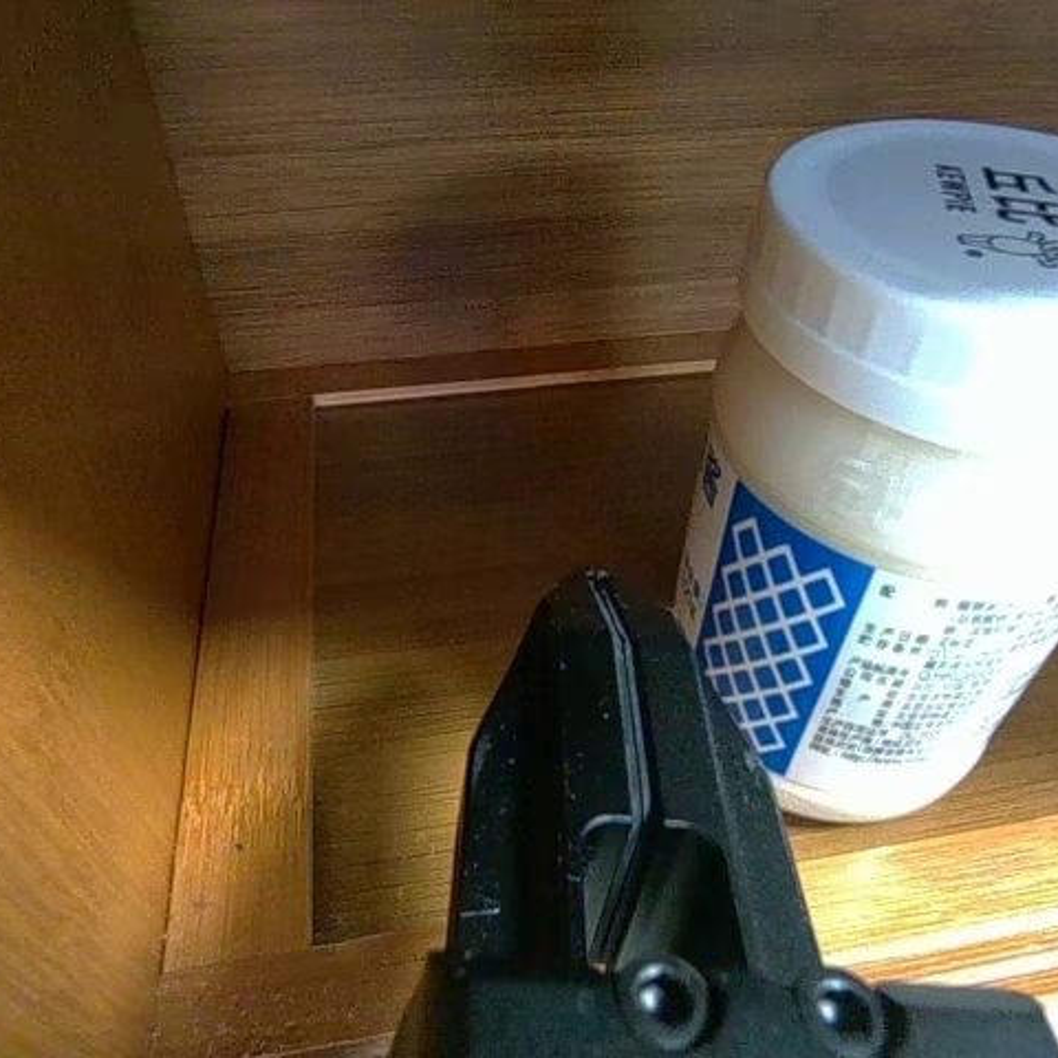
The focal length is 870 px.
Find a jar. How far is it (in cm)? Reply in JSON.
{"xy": [933, 474], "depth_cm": 10.4}
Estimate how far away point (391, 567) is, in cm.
21.7
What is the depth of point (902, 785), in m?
0.153
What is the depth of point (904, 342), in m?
0.095
